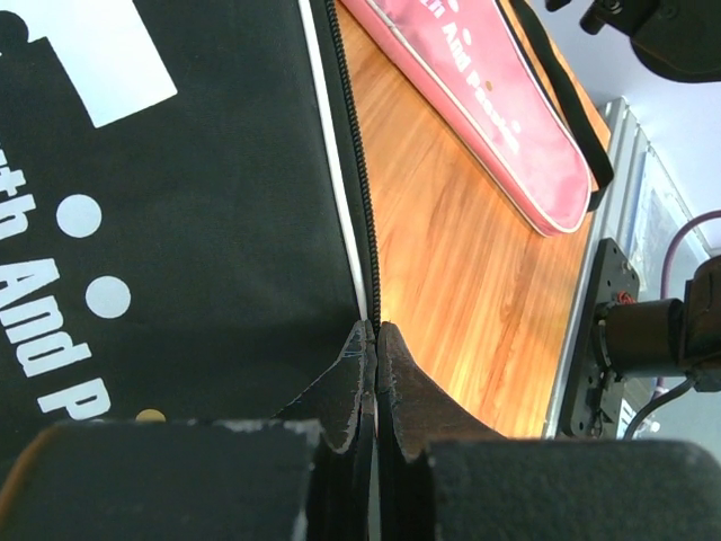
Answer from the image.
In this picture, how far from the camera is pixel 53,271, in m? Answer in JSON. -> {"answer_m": 0.153}
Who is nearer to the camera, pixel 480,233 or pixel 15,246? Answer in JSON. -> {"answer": "pixel 15,246"}
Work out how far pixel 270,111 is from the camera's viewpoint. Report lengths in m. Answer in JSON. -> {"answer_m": 0.157}
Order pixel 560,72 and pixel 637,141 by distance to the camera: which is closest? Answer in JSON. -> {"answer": "pixel 560,72"}
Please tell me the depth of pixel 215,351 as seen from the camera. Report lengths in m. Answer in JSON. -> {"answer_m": 0.161}
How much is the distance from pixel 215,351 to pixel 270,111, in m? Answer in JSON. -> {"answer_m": 0.079}
